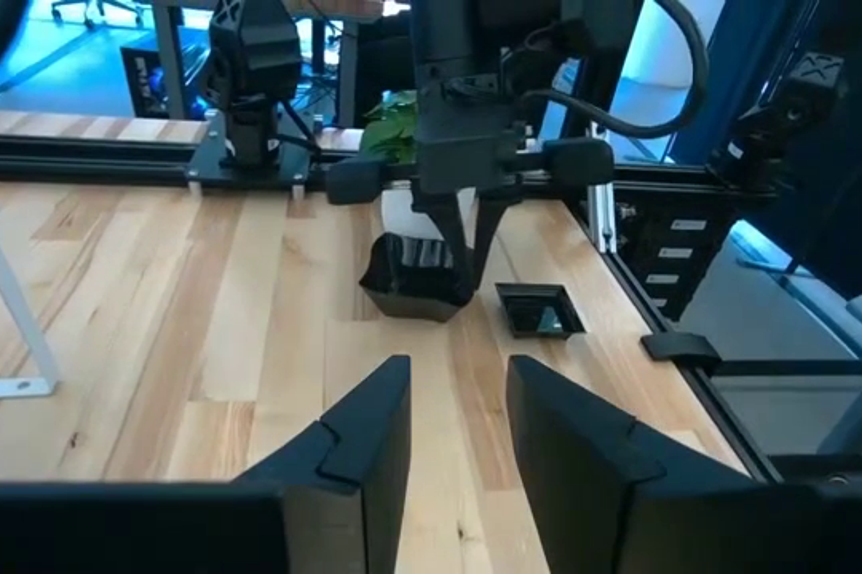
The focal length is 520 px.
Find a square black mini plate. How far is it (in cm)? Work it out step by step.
Pixel: (537, 305)
Edges: (505, 311), (575, 311)
Span in the image = 575 - 505 = 70 px
True span ≈ 5.9 cm
Depth = focal length * true span / span in the image = 520 * 5.9 / 70 = 43.8 cm
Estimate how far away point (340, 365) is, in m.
0.374
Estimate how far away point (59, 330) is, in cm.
37.4
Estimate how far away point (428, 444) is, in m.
0.329
